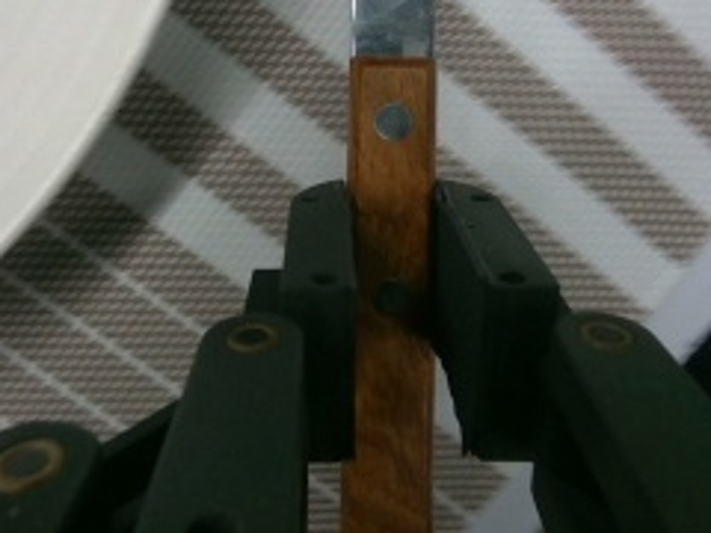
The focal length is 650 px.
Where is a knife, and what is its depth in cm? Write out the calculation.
Pixel: (401, 463)
Edges: (352, 188), (432, 190)
Size in pixels = sqrt((432 - 352)^2 + (190 - 188)^2) = 80 px
True size ≈ 1.2 cm
Distance = focal length * true size / size in pixels = 650 * 1.2 / 80 = 9.8 cm
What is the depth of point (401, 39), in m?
0.096
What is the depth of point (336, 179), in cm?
12.3
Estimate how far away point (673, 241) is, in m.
0.132
